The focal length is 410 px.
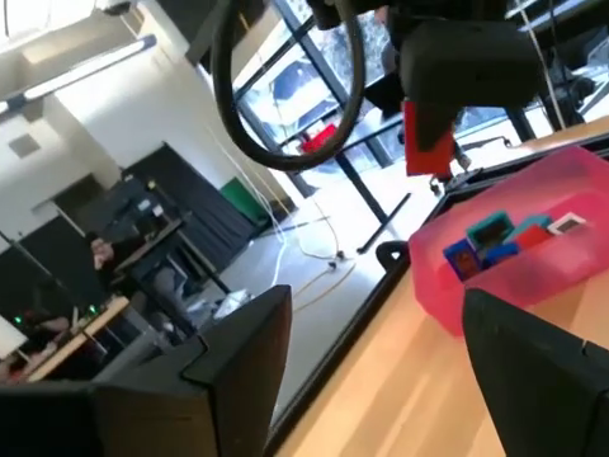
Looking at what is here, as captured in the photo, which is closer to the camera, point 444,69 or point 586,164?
point 444,69

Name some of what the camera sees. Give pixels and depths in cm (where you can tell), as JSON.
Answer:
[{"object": "pink tray", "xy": [588, 217]}, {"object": "red block", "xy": [428, 161], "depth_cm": 29.3}]

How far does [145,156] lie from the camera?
16.298ft

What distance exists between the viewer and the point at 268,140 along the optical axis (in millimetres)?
5345

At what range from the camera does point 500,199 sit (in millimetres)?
560

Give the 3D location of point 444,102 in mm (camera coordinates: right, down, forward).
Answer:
(64, -57, 182)

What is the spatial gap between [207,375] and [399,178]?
13.183 ft

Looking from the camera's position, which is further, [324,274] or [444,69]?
[324,274]

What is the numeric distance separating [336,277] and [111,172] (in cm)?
332.1

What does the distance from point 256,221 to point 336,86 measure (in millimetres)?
2103

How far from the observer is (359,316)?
0.612m

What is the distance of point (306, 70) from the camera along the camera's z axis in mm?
4380

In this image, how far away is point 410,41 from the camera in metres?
0.190

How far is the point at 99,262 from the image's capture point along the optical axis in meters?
3.358

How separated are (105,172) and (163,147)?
693mm

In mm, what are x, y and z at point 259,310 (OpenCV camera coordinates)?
(-9, 18, 89)

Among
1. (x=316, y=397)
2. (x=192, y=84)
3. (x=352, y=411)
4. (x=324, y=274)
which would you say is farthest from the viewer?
(x=192, y=84)

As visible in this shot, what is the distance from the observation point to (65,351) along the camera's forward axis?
8.366 ft
